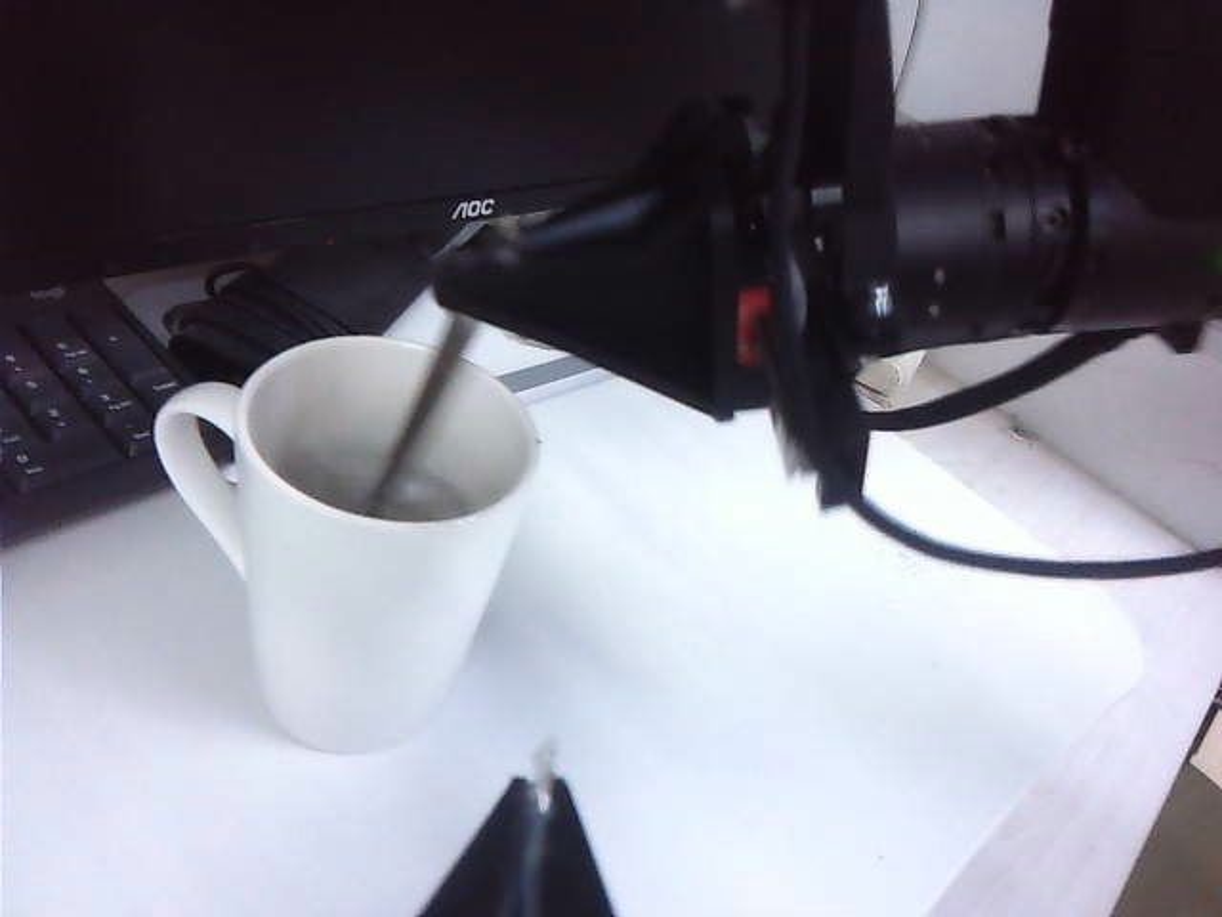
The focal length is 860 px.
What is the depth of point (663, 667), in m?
0.367
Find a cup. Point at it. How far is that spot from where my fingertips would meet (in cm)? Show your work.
Where the fingertips would meet: pixel (542, 808), depth: about 9.5 cm
Cup: pixel (365, 554), depth: about 22.5 cm
Ahead = object depth - fingertip depth = 22.5 - 9.5 = 13.0 cm
Right of the fingertips: about -5.9 cm
Down from the fingertips: about -1.3 cm
Straight-line distance = sqrt(ahead^2 + right^2 + down^2) = sqrt(13.0^2 + (-5.9)^2 + (-1.3)^2) = 14.3 cm
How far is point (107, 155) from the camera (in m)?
0.292
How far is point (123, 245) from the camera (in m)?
0.316
